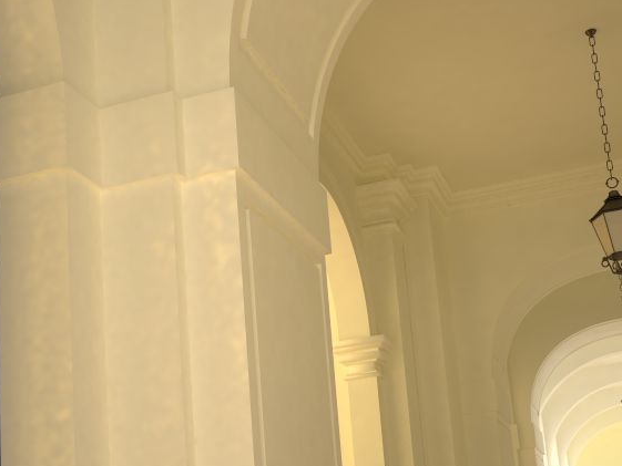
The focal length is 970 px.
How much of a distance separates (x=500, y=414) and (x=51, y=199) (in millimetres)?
9280

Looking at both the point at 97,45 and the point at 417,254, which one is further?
the point at 417,254

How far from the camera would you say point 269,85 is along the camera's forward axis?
5734 millimetres

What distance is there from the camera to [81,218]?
479cm

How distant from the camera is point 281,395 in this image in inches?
194

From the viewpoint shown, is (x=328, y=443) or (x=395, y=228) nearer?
(x=328, y=443)

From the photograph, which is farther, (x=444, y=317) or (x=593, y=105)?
(x=444, y=317)

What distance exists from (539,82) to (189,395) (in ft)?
23.8

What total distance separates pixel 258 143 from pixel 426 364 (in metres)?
7.28

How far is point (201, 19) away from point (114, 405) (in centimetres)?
204

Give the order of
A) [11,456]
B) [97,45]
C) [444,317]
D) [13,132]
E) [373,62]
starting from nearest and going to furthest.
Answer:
[11,456] < [13,132] < [97,45] < [373,62] < [444,317]

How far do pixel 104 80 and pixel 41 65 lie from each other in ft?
1.16

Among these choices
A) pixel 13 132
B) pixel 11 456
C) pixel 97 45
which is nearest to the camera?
pixel 11 456

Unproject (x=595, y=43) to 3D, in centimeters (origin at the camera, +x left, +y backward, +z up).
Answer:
(-284, -1010, 185)

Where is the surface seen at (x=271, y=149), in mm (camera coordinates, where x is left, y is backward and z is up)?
(216, -5400, 435)

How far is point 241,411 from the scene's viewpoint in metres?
4.51

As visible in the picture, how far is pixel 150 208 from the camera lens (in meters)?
4.89

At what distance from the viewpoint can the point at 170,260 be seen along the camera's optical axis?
4765mm

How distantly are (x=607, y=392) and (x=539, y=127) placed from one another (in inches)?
750

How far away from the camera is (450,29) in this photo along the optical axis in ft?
31.7

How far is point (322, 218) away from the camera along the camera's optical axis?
6.12 m

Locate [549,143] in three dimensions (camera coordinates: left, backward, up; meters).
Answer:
(-2.91, -12.20, 1.07)

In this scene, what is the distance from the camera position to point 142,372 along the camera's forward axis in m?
4.63
